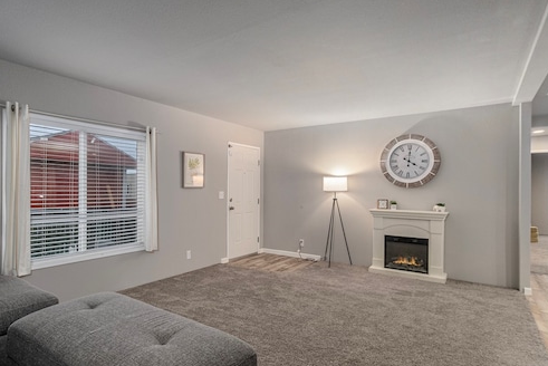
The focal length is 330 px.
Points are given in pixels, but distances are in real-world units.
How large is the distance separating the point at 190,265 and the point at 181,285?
670mm

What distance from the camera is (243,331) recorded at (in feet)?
9.53

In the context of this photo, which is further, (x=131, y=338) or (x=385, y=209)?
(x=385, y=209)

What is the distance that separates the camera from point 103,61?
2929 millimetres

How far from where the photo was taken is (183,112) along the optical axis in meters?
4.77

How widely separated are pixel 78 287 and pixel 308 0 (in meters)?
3.54

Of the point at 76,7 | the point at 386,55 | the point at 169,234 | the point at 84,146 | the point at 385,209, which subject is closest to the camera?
the point at 76,7

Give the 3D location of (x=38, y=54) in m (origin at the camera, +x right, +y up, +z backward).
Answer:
(-2.07, 1.13, -2.71)

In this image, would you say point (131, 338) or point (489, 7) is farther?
point (489, 7)

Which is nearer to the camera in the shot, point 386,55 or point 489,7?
point 489,7

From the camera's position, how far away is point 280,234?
6.44 metres

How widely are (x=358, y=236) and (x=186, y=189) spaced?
2936 millimetres

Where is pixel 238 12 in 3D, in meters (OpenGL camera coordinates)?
(-0.25, 1.12, -2.17)

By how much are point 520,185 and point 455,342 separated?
249 centimetres

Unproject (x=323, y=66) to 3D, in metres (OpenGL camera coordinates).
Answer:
(0.44, 1.10, -3.18)

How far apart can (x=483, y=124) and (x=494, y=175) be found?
2.34 ft

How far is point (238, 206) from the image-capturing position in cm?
589

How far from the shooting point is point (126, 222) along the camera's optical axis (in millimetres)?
4011

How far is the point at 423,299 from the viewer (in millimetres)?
3991

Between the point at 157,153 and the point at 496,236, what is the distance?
4673 mm

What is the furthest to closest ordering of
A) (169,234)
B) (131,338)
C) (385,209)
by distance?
(385,209)
(169,234)
(131,338)

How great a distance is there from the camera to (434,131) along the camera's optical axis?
511 cm

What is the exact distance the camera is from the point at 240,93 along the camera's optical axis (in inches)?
157
